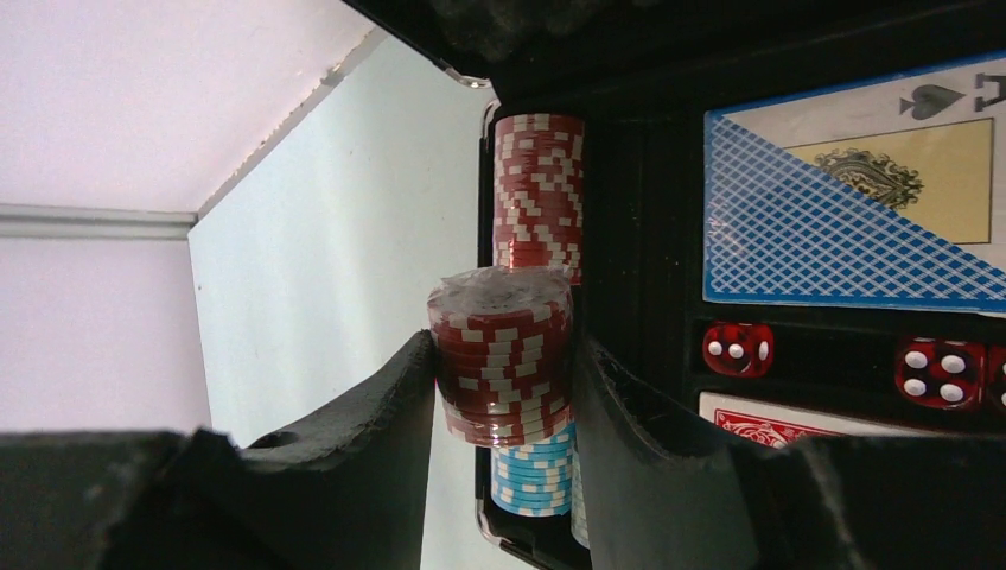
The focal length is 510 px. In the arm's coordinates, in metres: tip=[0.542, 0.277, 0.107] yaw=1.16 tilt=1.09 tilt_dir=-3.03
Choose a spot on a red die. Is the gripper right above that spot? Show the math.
Red die: at (738, 343)
Spot straight below the gripper: (636, 327)
Gap right in the image ~ 0.042 m
Gap up in the image ~ -0.003 m
Image right, in the arm's axes = (cos(yaw), sin(yaw)) = (cos(1.16), sin(1.16)) = (0.399, 0.917)
Image up, in the arm's axes = (-sin(yaw), cos(yaw)) = (-0.917, 0.399)
Move = gap right * image right + gap up * image up = 0.042 * (0.399, 0.917) + (-0.003) * (-0.917, 0.399) = (0.020, 0.037) m
Target = tip + move = (0.542, 0.277) + (0.020, 0.037) = (0.562, 0.314) m
Distance to move = sqrt(0.020**2 + 0.037**2) = 0.042 m
Lined up (within 0.02 m)? 0.042 >= 0.02, so no
